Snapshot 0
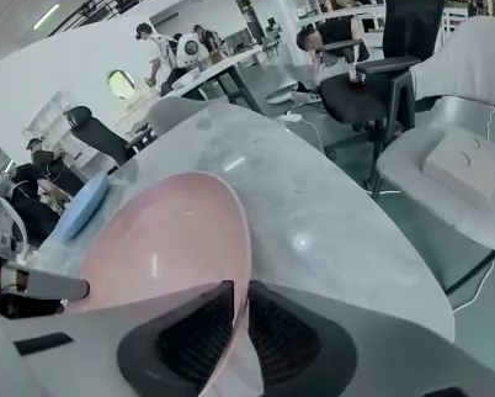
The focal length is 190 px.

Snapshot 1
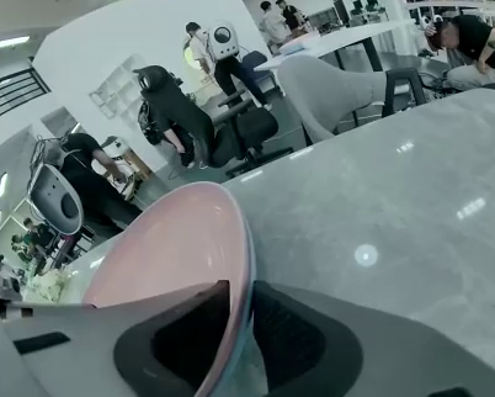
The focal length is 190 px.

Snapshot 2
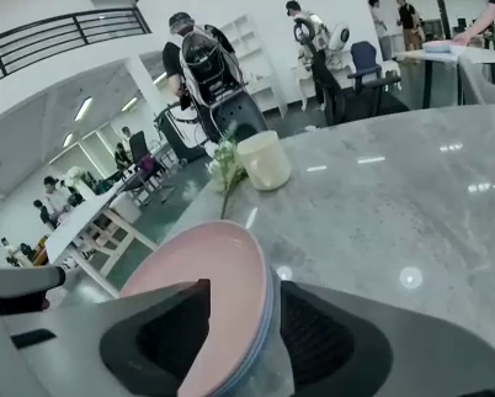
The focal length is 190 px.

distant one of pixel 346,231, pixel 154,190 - Pixel 154,190
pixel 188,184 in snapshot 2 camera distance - 265 centimeters
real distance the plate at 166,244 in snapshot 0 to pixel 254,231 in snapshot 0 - 9 centimeters
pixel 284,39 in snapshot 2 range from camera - 256 centimeters
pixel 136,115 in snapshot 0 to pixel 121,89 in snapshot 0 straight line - 59 centimeters
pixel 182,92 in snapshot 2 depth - 112 centimeters
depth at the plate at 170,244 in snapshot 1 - 18 centimeters
